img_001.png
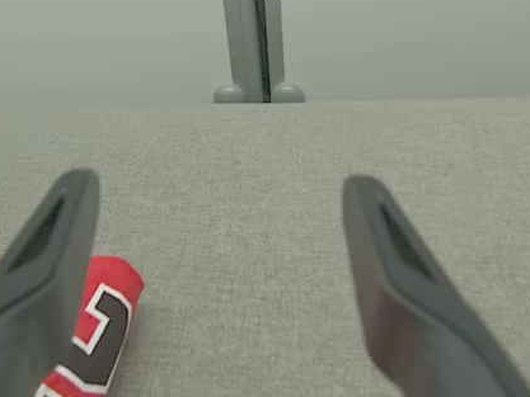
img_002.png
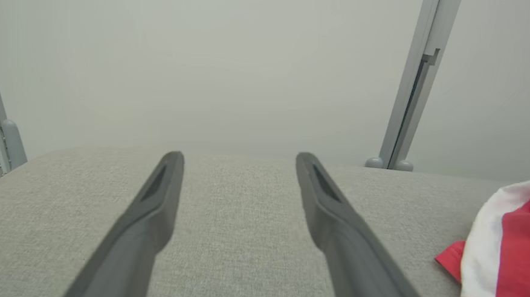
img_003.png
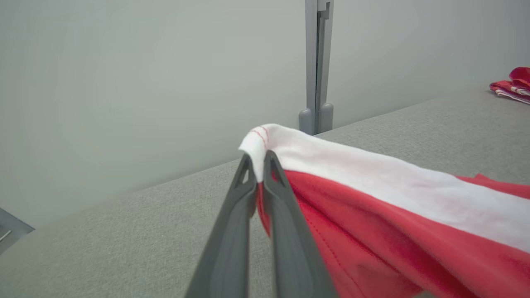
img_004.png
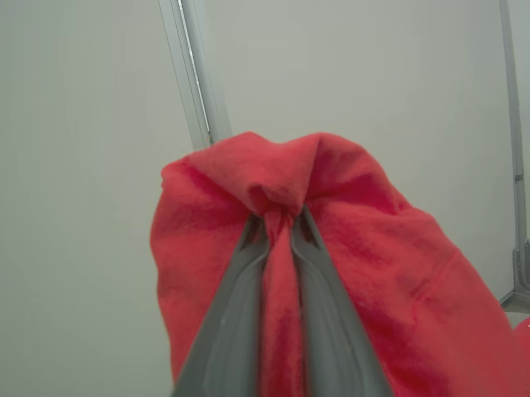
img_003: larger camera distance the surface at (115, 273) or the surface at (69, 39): the surface at (69, 39)
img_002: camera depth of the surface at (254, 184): 36.4 centimetres
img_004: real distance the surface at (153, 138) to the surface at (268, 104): 19.9 centimetres
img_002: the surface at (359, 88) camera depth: 65.8 centimetres
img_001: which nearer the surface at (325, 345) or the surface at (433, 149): the surface at (325, 345)
